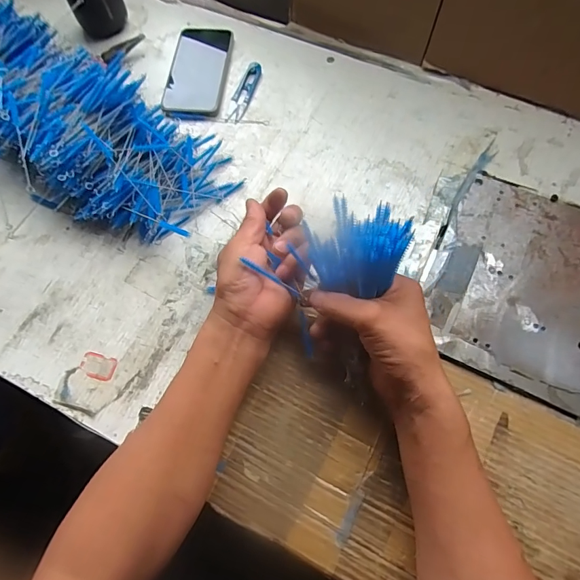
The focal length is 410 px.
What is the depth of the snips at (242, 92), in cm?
55.0
